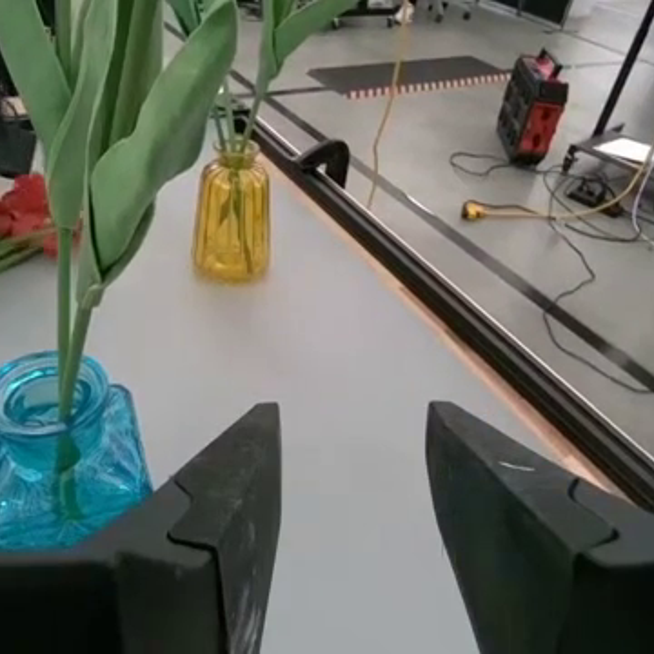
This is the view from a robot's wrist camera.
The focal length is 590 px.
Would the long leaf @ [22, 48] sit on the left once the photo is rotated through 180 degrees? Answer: no
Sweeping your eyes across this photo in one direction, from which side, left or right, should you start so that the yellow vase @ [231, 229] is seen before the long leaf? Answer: right
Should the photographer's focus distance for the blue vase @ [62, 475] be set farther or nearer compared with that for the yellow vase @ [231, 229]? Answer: nearer
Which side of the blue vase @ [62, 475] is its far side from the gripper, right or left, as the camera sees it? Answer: left
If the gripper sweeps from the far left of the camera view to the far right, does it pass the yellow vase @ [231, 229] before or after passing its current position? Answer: before
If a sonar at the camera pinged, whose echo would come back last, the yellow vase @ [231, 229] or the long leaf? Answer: the yellow vase
